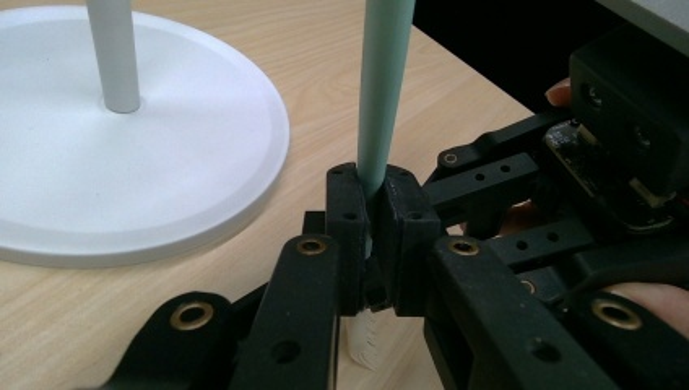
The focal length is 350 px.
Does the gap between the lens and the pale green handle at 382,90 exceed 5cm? yep
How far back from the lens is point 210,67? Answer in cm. 26.4
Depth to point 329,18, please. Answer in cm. 40.2
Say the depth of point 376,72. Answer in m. 0.078
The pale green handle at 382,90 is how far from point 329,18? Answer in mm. 369
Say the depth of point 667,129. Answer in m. 0.093
